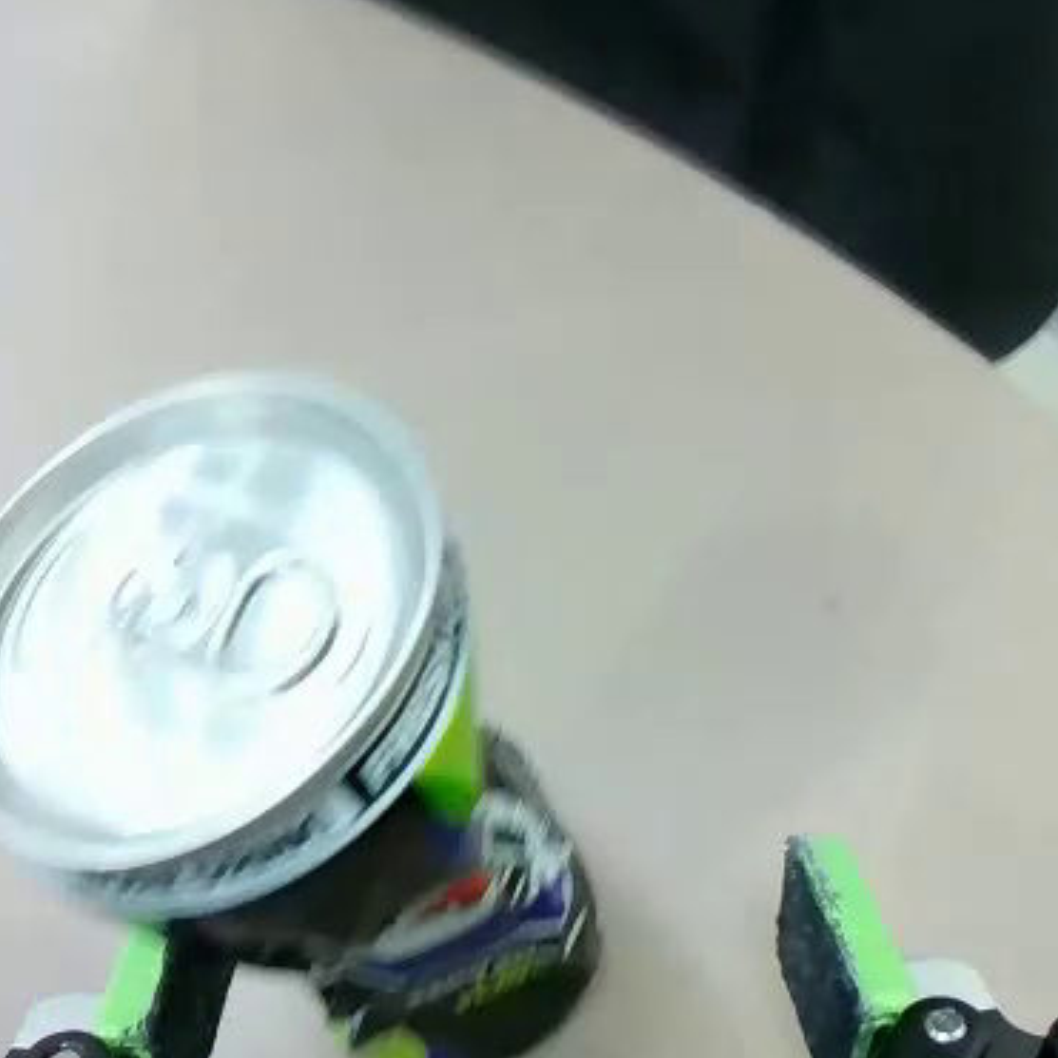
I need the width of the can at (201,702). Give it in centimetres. about 4.7 cm
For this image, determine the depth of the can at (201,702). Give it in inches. about 3.6 in
